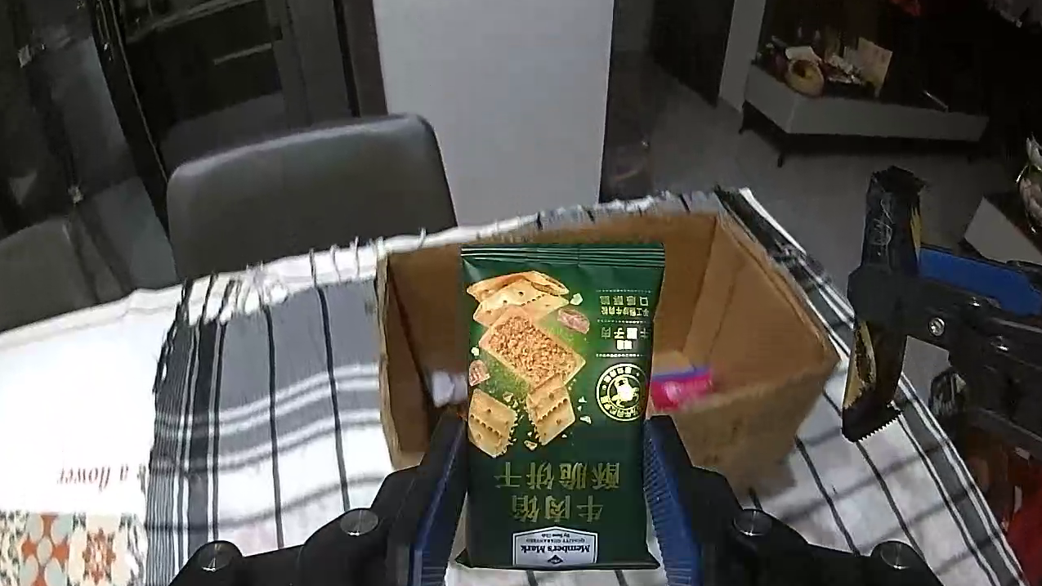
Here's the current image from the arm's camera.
distance from the brown cardboard box at x=731, y=311 to the green cracker pack at x=558, y=315 is roughly 10 in
Comparing the green cracker pack and the brown cardboard box, the more distant object is the brown cardboard box.
